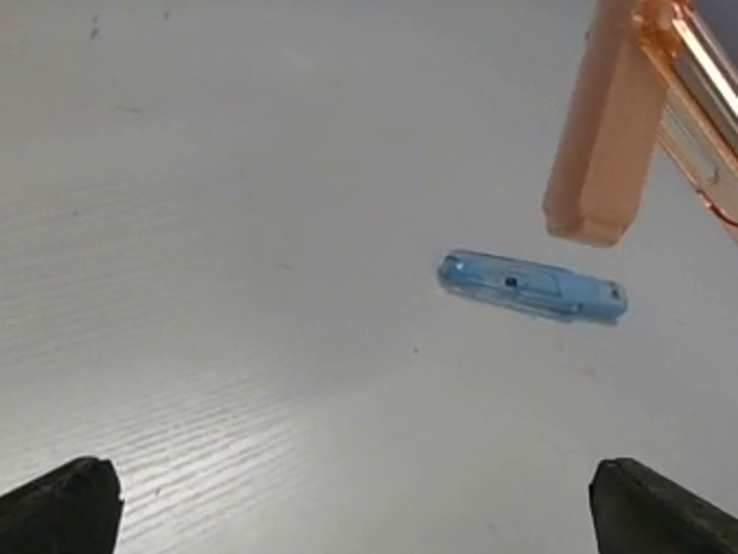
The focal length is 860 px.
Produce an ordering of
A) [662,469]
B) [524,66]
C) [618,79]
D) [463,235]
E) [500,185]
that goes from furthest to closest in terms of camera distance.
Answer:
[524,66], [500,185], [463,235], [662,469], [618,79]

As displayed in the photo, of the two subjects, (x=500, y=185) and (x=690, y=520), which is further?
(x=500, y=185)

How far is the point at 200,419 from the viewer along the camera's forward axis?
34.5 centimetres

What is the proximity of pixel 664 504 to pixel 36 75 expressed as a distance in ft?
1.25

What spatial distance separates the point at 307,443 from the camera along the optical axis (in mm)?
360

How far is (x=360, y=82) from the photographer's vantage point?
51.7 centimetres

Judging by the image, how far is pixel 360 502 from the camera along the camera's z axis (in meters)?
0.35

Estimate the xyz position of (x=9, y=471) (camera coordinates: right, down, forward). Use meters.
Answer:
(-0.128, 0.070, 0.301)

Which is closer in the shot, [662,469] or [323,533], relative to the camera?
[323,533]

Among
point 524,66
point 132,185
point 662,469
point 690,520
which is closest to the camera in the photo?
point 690,520

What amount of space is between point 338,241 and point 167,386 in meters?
0.13

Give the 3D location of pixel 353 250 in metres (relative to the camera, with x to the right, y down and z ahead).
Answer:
(-0.008, -0.012, 0.436)

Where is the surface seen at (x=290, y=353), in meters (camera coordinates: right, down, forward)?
(-0.035, 0.035, 0.383)

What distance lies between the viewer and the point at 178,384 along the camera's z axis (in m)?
0.35

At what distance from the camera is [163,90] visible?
0.44m

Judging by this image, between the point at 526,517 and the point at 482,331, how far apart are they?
101 mm

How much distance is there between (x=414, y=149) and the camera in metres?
0.50

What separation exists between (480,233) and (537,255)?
0.123 ft

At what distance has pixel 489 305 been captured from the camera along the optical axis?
455mm

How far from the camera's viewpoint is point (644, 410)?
18.11 inches

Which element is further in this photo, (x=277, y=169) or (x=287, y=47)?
(x=287, y=47)

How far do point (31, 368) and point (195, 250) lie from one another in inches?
3.77

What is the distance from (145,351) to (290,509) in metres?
0.09
